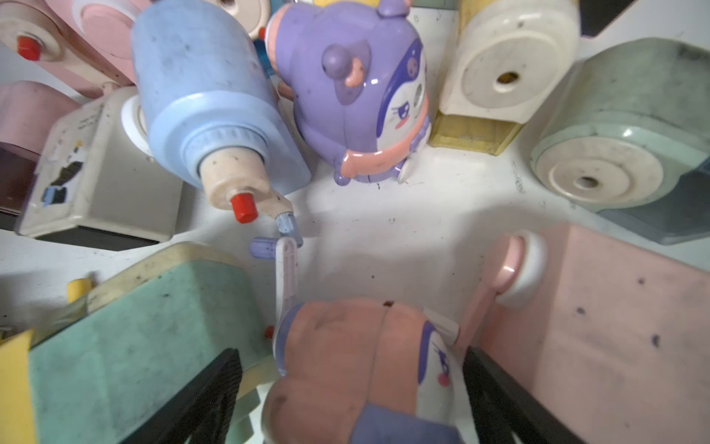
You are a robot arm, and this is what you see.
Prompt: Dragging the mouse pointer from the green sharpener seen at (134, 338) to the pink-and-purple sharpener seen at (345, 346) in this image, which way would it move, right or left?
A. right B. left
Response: A. right

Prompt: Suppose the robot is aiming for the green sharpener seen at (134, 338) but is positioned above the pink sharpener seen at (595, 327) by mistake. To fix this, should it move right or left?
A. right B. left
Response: B. left

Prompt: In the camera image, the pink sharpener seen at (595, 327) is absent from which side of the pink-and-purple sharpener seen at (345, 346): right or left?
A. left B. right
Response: A. left

